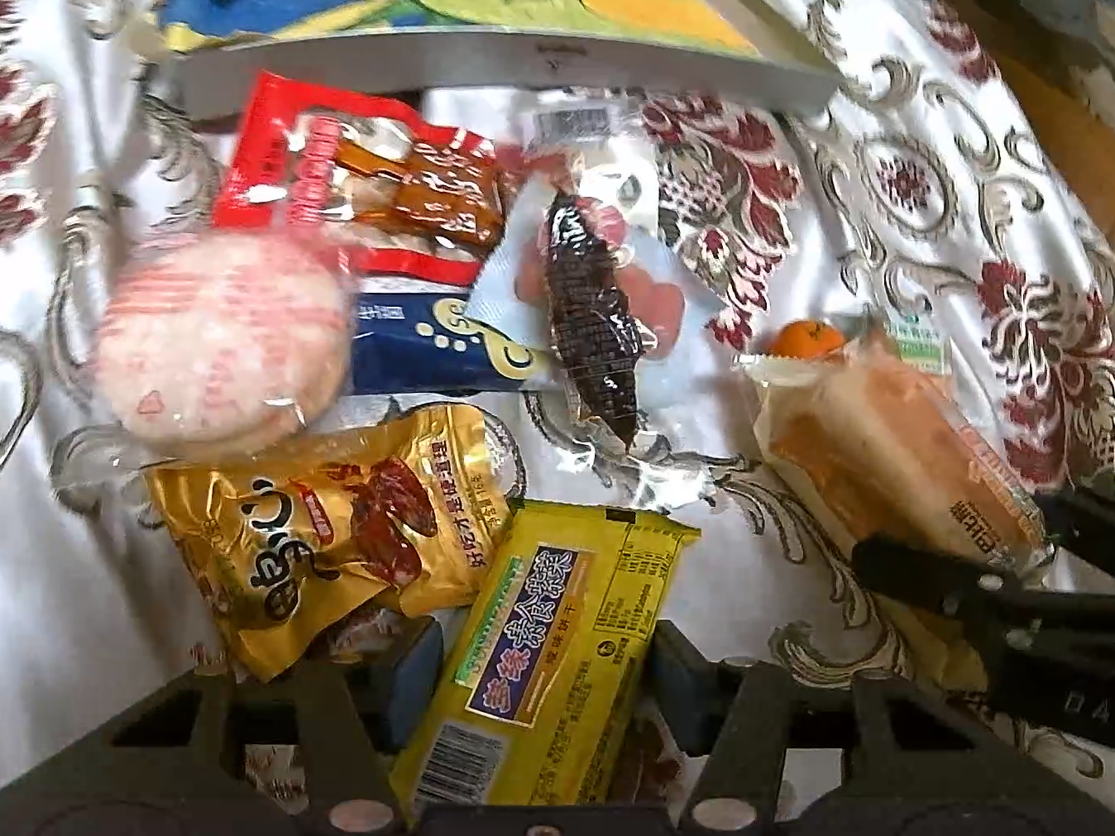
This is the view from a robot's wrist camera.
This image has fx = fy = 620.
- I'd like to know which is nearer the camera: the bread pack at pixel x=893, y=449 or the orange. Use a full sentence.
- Out of the bread pack at pixel x=893, y=449 and the orange, closest to the camera is the bread pack.
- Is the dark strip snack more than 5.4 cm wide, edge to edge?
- no
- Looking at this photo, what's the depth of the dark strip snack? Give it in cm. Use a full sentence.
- The camera is separated from the dark strip snack by 19 cm.
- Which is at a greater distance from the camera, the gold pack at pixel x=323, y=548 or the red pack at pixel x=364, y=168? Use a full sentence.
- Out of the gold pack at pixel x=323, y=548 and the red pack at pixel x=364, y=168, the one further from the camera is the red pack.
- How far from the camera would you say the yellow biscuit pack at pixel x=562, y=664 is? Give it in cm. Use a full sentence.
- The camera is separated from the yellow biscuit pack at pixel x=562, y=664 by 15 cm.
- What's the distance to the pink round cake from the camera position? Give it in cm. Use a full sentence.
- Along the camera's viewing axis, the pink round cake is 14 cm out.
